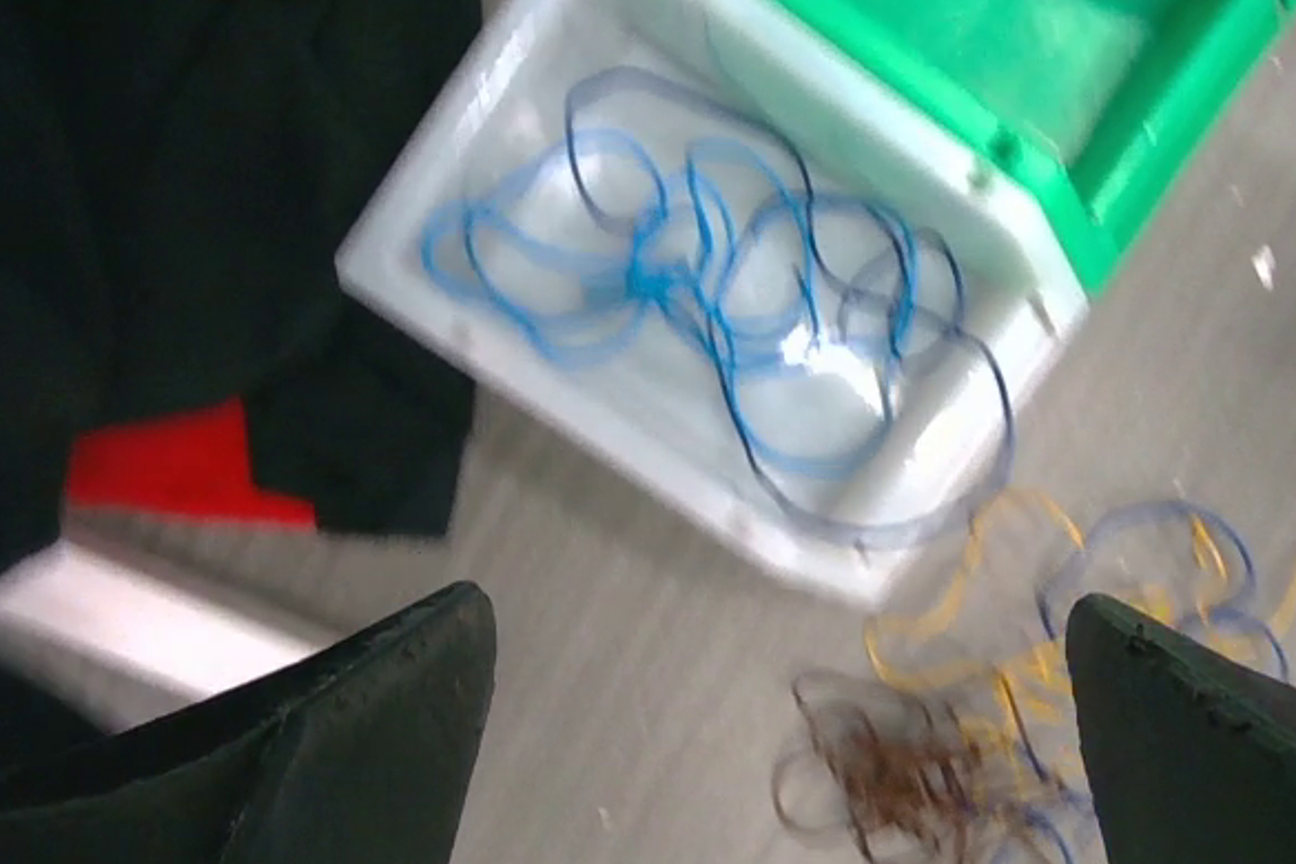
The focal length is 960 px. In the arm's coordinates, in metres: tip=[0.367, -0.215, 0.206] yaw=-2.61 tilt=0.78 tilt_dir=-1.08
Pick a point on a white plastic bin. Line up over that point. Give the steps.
White plastic bin: pixel (608, 7)
Where the gripper would land: (766, 515)
Offset right in the image ~ -0.042 m
Offset up in the image ~ 0.140 m
Image right, in the arm's axes = (cos(yaw), sin(yaw)) = (cos(-2.61), sin(-2.61)) = (-0.862, -0.507)
Image up, in the arm's axes = (-sin(yaw), cos(yaw)) = (0.507, -0.862)
Move = offset right * image right + offset up * image up = -0.042 * (-0.862, -0.507) + 0.140 * (0.507, -0.862) = (0.107, -0.099) m
Goal = tip + move = (0.367, -0.215) + (0.107, -0.099) = (0.474, -0.314) m
Distance to move = sqrt(0.107**2 + (-0.099)**2) = 0.146 m
Lined up before moving (within 0.02 m)? 0.146 >= 0.02, so no
